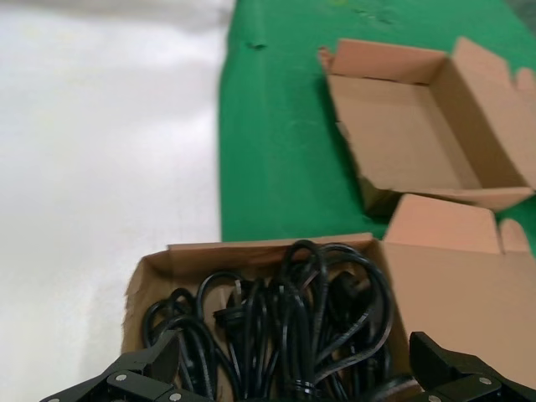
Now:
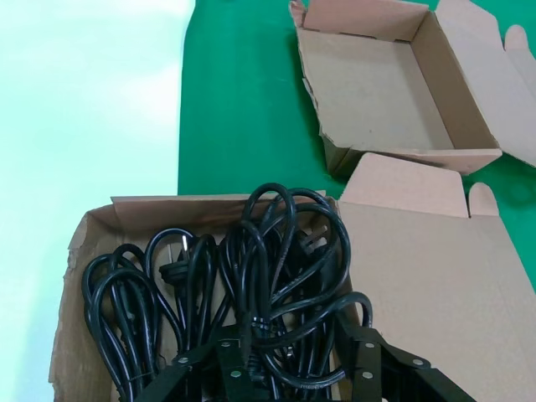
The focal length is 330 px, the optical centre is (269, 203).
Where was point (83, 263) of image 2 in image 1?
[139, 309]
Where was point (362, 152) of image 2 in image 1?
[401, 193]
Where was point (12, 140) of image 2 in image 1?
[61, 184]
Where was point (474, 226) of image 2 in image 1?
[511, 264]
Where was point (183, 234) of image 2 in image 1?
[234, 279]
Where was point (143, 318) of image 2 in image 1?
[204, 368]
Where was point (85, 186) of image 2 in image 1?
[132, 229]
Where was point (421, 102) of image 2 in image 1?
[445, 142]
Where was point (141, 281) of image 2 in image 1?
[199, 329]
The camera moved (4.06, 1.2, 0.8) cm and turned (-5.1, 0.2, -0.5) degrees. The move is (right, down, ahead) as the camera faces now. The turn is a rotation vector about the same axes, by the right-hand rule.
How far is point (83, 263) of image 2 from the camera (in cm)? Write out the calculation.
Match in image 1: (139, 309)
Lens distortion: small
Without the rotation = (139, 309) rotated by (5.1, -0.2, 0.5) degrees = (140, 276)
Parallax in x = 140 - 83 = 57 px
Pixels from centre = 140 - 269 = -129 px
Depth = (focal length * move right - pixels from centre * move ahead) / parallax = (330 * 4.06 - (-129) * 0.8) / 57 = (1339.8 - (-103.2)) / 57 = 1443 / 57 = 25.3 cm
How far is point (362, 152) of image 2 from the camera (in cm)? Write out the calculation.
Match in image 1: (401, 193)
Lens distortion: small
Without the rotation = (401, 193) rotated by (5.1, -0.2, 0.5) degrees = (401, 165)
Parallax in x = 401 - 362 = 39 px
Pixels from centre = 401 - 269 = 132 px
Depth = (focal length * move right - pixels from centre * move ahead) / parallax = (330 * 4.06 - 132 * 0.8) / 39 = (1339.8 - 105.6) / 39 = 1234.2 / 39 = 31.6 cm
